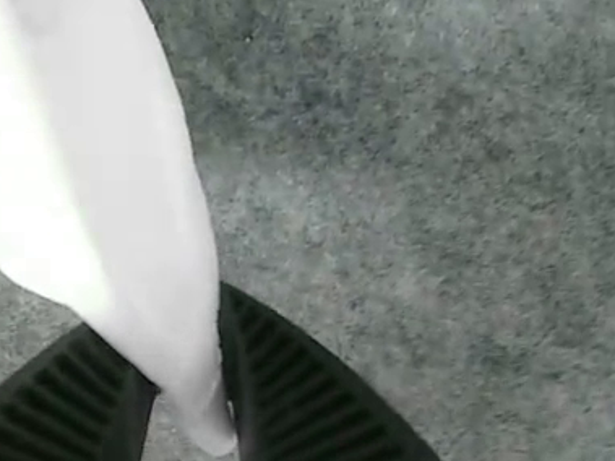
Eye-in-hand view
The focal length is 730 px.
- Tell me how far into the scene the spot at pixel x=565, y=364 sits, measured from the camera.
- 216 millimeters.
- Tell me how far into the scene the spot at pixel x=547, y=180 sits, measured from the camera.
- 195 millimeters.
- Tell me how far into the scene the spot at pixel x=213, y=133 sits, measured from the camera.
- 179 millimeters.
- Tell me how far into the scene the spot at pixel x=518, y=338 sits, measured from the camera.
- 211 millimeters.
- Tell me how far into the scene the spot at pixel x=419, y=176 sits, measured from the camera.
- 190 millimeters.
